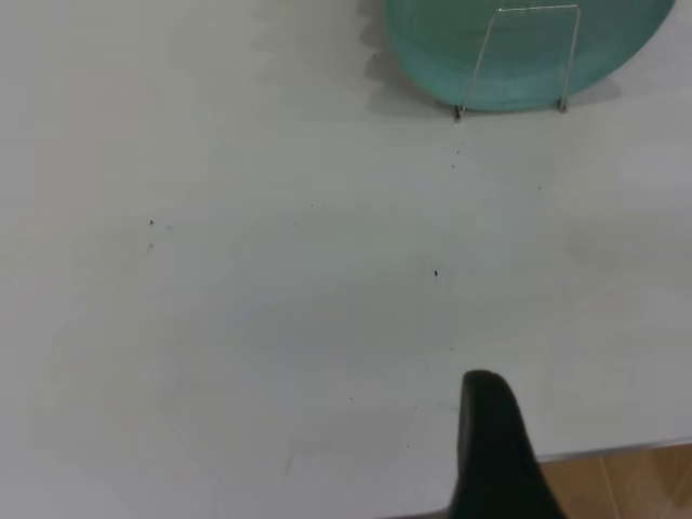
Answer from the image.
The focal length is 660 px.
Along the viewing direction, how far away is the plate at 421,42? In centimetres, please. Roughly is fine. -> 51 cm
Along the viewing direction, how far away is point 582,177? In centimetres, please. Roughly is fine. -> 50 cm
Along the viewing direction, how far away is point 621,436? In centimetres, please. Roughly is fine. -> 42 cm
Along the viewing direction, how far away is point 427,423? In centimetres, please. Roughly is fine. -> 42 cm
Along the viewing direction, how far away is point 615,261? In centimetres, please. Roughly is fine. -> 47 cm
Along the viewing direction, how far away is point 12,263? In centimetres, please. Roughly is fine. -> 49 cm
